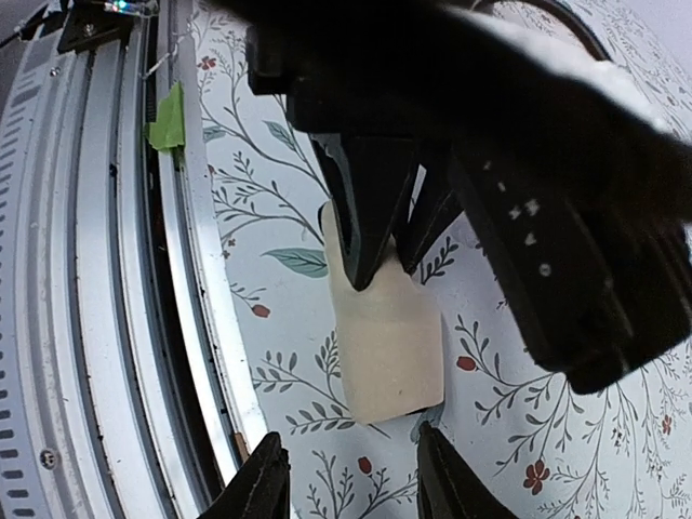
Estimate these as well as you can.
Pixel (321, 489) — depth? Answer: The z-distance from the camera to pixel (321, 489) is 5.7 inches.
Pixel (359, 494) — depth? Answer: The z-distance from the camera to pixel (359, 494) is 5.7 inches.
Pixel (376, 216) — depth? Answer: The z-distance from the camera to pixel (376, 216) is 4.6 inches.
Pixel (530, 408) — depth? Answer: The z-distance from the camera to pixel (530, 408) is 6.6 inches.
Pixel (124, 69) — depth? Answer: The z-distance from the camera to pixel (124, 69) is 8.6 inches.
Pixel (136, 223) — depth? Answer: The z-distance from the camera to pixel (136, 223) is 7.0 inches.
